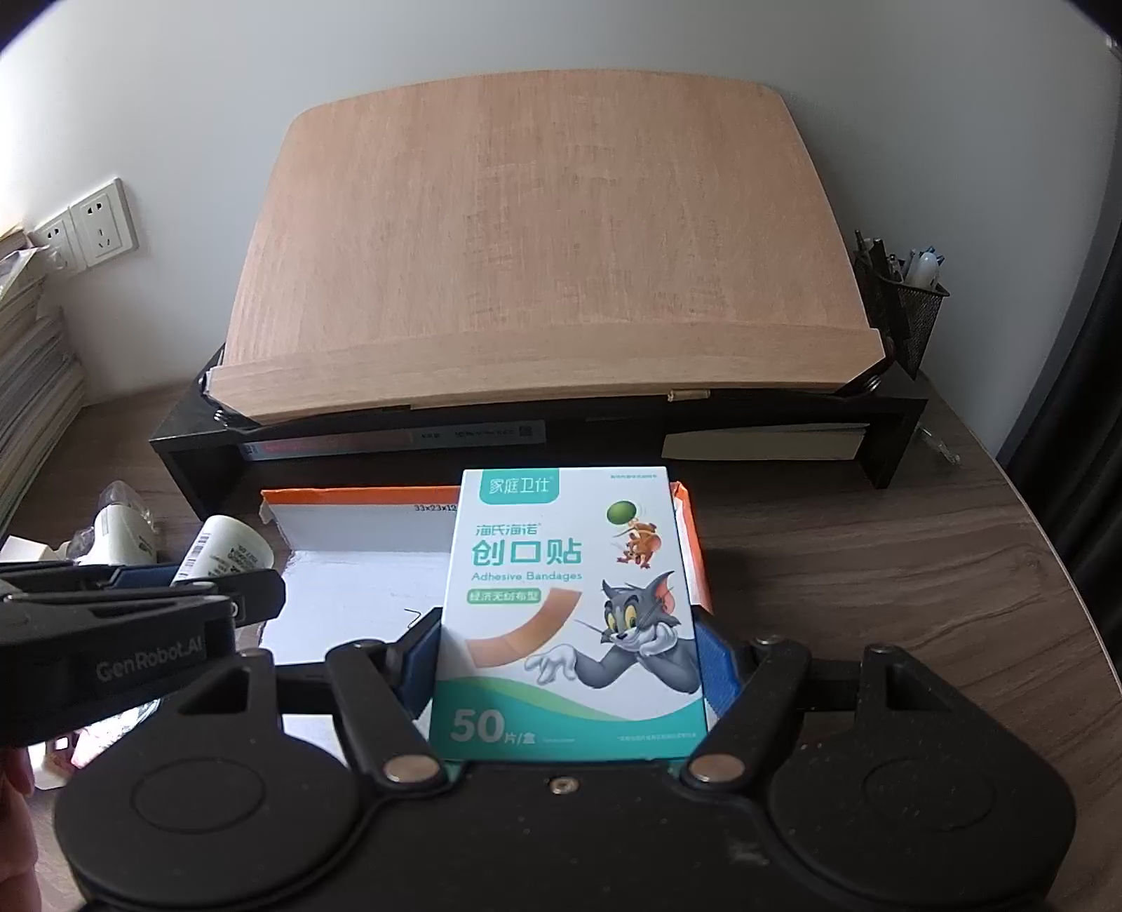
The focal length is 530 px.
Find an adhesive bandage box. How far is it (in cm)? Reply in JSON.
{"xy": [566, 638], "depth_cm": 12.0}
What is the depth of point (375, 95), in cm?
29.4
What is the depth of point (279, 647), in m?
0.238
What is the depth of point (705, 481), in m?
0.318
